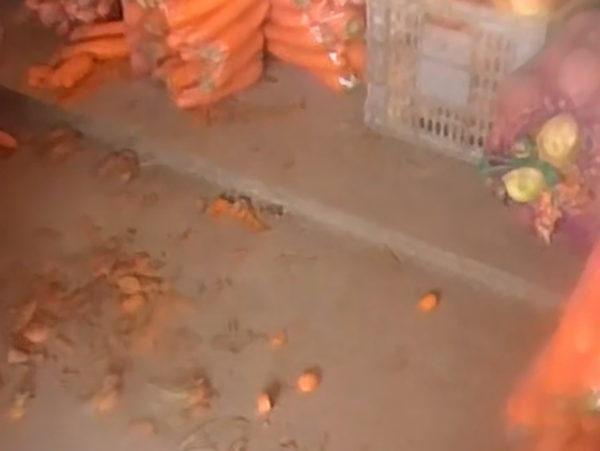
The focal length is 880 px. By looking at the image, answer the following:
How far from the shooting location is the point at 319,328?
1329 mm

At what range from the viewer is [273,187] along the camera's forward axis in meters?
1.63

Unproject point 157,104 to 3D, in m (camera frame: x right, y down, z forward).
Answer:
(-0.303, -0.257, 1.875)

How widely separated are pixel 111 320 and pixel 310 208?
1.353 ft

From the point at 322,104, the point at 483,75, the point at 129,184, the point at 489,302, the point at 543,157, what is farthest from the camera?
the point at 322,104

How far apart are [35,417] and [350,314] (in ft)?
1.57

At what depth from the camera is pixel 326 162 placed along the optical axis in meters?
1.68

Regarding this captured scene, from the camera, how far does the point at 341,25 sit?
1.84 metres

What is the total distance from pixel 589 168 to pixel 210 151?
0.81 metres

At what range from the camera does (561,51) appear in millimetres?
1246

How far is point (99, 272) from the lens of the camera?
1.45 m

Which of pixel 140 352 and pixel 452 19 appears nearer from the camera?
pixel 140 352

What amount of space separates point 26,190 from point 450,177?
81.2 cm

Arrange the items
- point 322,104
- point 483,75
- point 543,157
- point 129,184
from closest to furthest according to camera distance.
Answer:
point 543,157, point 483,75, point 129,184, point 322,104

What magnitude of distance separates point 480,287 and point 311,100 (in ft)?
2.22

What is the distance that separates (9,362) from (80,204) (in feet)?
1.40

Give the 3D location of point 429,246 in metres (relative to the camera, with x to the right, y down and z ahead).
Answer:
(0.212, 0.034, 1.428)

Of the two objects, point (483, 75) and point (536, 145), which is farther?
point (483, 75)

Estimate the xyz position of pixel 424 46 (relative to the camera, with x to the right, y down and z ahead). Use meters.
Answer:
(0.228, -0.328, 1.598)

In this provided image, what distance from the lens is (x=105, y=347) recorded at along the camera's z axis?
1.30 metres

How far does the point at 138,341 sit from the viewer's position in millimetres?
1308

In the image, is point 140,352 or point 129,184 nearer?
point 140,352

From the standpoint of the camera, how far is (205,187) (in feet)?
5.40
